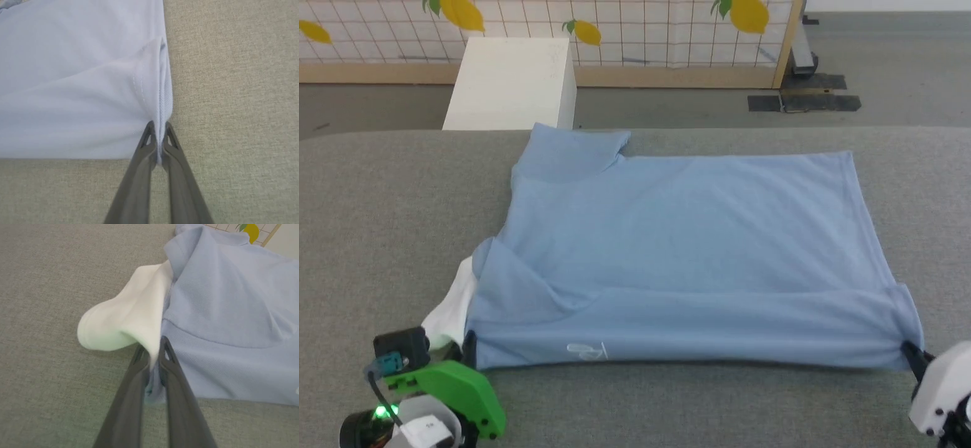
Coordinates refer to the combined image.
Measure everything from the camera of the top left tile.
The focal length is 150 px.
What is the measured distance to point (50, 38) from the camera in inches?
8.15

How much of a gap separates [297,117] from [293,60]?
0.054m

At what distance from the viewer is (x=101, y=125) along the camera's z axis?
0.489 ft

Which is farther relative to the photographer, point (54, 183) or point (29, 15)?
point (29, 15)

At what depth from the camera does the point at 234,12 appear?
0.522 ft

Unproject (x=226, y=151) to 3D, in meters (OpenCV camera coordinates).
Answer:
(0.064, 0.033, 0.127)

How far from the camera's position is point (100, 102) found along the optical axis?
0.147m

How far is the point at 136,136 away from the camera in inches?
5.33

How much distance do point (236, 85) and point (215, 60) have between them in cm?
3.3

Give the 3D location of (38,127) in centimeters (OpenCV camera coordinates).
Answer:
(-11.8, 1.7, 16.6)

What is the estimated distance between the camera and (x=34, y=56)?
0.205 m

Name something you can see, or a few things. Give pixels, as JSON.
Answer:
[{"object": "hem", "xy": [161, 102]}]

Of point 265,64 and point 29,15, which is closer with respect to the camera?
point 265,64

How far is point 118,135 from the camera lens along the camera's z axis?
14.1cm

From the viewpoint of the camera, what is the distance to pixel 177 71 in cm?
15.4

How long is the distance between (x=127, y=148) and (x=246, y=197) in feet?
0.341

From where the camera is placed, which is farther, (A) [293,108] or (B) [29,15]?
(B) [29,15]

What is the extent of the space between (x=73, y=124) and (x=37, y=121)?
4.3cm
